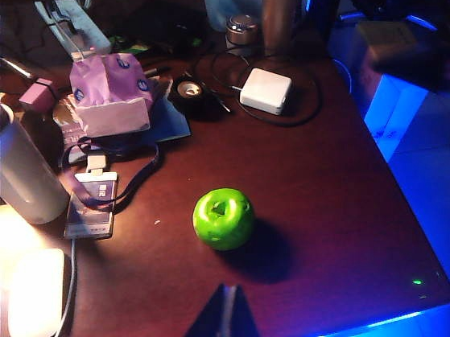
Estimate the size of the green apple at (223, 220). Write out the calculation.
Actual size ≈ 7.9 cm
Endpoints: (223, 188), (223, 249)
Size in the image = 249 − 188 = 61 px
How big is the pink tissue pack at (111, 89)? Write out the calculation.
Actual size ≈ 13.8 cm
Endpoints: (107, 54), (118, 133)
Size in the image = √((118 − 107)² + (133 − 54)²) = 80 px
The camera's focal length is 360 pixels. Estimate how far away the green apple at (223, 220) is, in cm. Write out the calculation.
Distance from the camera = focal length × actual size / size in the image = 360 × 7.9 / 61 = 46.6 cm
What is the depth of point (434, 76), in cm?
41.0
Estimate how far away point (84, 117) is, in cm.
54.6
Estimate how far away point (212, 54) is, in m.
0.76
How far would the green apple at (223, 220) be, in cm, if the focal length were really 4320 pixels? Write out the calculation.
Distance from the camera = focal length × actual size / size in the image = 4320 × 7.9 / 61 = 559.5 cm
